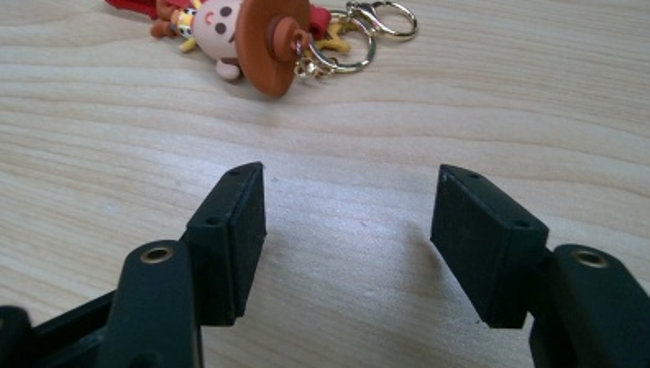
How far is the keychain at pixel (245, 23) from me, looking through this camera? About 11 cm
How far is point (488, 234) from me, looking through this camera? About 7 cm
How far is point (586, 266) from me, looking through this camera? About 6 cm
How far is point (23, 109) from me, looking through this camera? About 14 cm
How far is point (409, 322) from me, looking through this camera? About 10 cm
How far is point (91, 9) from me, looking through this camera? About 16 cm
